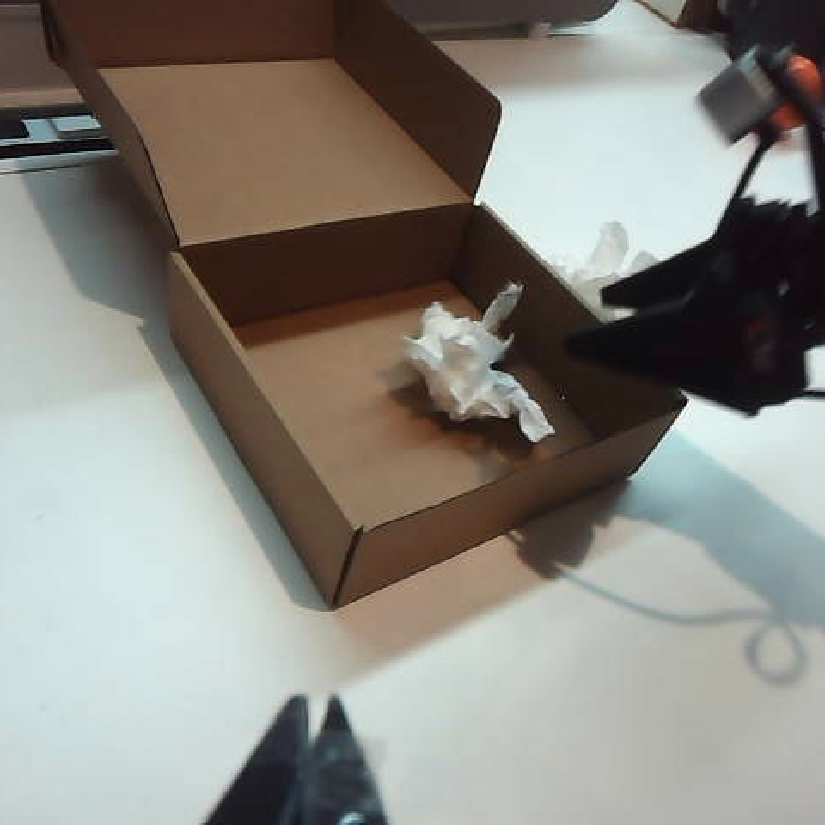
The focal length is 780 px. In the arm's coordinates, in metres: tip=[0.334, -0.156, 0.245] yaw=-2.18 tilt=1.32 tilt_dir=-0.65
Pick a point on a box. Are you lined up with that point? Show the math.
Box: at (305, 145)
Spot straight below the gripper: below the picture
Error right in the picture ≈ -0.028 m
Error up in the picture ≈ 0.428 m
Picture right, in the arm's axes = (cos(yaw), sin(yaw)) = (cos(-2.18), sin(-2.18)) = (-0.572, -0.820)
Picture up, in the arm's axes = (-sin(yaw), cos(yaw)) = (0.820, -0.572)
Move = error right * picture right + error up * picture up = -0.028 * (-0.572, -0.820) + 0.428 * (0.820, -0.572) = (0.367, -0.222) m
Target = tip + move = (0.334, -0.156) + (0.367, -0.222) = (0.701, -0.378) m
Distance to move = sqrt(0.367^2 + (-0.222)^2) = 0.429 m
Lined up (within 0.02 m)? 0.429 >= 0.02, so no
